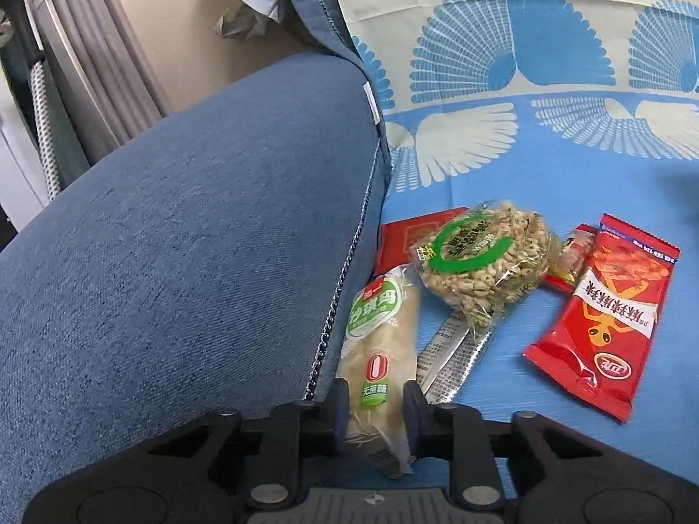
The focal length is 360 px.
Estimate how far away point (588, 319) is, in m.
0.170
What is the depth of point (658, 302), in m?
0.164
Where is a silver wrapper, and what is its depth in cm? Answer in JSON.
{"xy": [448, 361], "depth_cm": 18.6}
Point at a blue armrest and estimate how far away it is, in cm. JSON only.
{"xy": [168, 232], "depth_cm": 11.2}
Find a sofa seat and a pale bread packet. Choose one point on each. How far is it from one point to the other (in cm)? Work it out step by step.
Sofa seat: at (677, 347), depth ≈ 14.7 cm
Pale bread packet: at (380, 338), depth ≈ 18.3 cm
Difference in the image plane ≈ 16.5 cm
Depth difference = 18.3 − 14.7 = 3.6 cm
Straight-line distance = √(difference in the image plane² + depth difference²) = √(16.5² + 3.6²) = 16.9 cm
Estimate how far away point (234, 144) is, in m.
0.161
